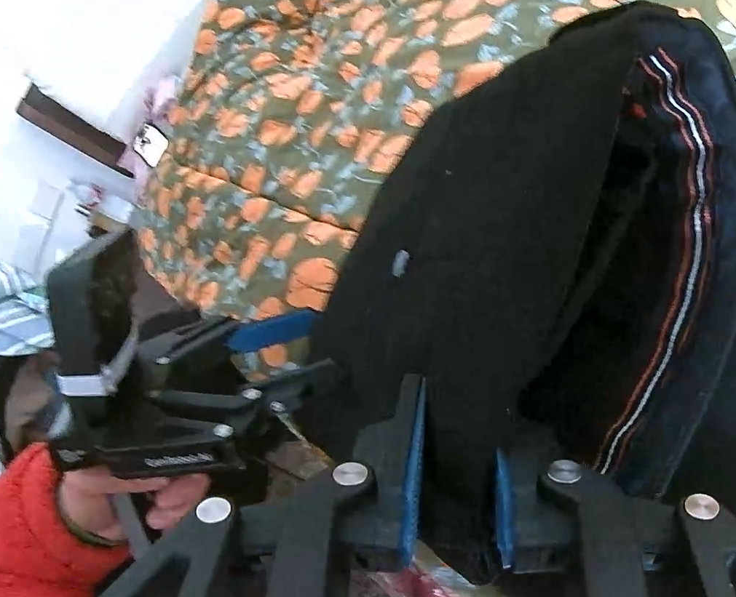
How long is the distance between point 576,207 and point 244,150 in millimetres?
497

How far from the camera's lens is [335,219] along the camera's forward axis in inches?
14.81

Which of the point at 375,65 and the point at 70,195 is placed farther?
the point at 70,195

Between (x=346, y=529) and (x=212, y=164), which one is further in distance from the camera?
(x=212, y=164)

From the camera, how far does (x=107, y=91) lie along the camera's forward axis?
2.900ft

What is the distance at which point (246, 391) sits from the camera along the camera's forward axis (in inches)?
8.05

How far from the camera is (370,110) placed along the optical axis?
406 millimetres

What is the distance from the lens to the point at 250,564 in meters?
0.072

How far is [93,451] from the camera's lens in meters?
0.181

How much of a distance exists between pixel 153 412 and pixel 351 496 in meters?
0.165

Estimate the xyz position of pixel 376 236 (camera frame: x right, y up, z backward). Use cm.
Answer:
(0.4, 3.6, -26.1)

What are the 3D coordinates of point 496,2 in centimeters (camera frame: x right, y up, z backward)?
(10.9, 28.0, -34.4)

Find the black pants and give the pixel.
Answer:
(504, 223)

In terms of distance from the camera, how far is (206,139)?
23.19 inches

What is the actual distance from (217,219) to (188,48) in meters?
0.674

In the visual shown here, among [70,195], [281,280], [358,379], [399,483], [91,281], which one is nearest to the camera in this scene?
[399,483]

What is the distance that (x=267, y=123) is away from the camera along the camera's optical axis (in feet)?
1.709

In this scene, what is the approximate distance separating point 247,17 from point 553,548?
829mm
